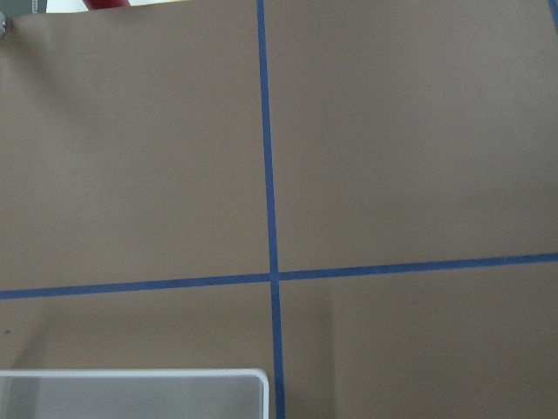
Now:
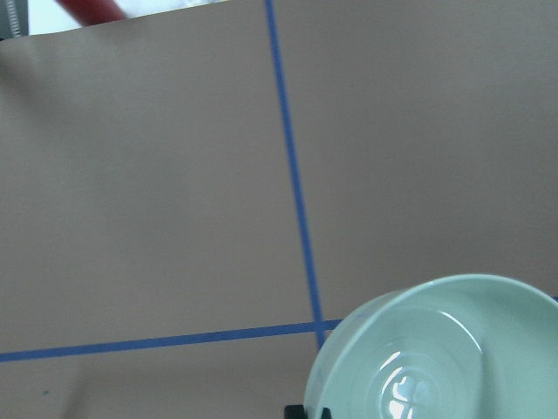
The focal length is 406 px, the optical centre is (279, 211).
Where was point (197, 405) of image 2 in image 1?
[153, 345]
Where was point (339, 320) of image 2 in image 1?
[293, 273]
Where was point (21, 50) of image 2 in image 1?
[37, 24]
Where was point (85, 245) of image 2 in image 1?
[67, 193]
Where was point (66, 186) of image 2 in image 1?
[58, 141]
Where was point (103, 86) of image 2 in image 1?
[105, 61]
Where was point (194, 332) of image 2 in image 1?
[159, 277]
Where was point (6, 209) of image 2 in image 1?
out of view
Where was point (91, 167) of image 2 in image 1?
[83, 126]
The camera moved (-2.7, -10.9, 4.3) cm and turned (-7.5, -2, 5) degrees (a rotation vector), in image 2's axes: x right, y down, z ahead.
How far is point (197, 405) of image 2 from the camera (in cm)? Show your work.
Same point in image 1: (153, 345)
Lens distortion: small
With the camera's turn undone = (153, 345) rotated by (7.5, 2, -5) degrees = (182, 297)
Disparity in y = 297 − 405 = -108 px
Pixels from centre = 297 − 211 = 86 px
Depth = (focal length × move down − pixels from centre × move ahead) / disparity = (406 × (-10.9) − 86 × 4.3) / (-108) = (-4425.4 − 369.8) / (-108) = -4795.2 / (-108) = 44.4 cm
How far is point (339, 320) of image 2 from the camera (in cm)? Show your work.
Same point in image 1: (293, 273)
Lens distortion: small
With the camera's turn undone = (293, 273) rotated by (7.5, 2, -5) degrees = (310, 217)
Disparity in y = 217 − 320 = -103 px
Pixels from centre = 217 − 211 = 6 px
Depth = (focal length × move down − pixels from centre × move ahead) / disparity = (406 × (-10.9) − 6 × 4.3) / (-103) = (-4425.4 − 25.8) / (-103) = -4451.2 / (-103) = 43.2 cm
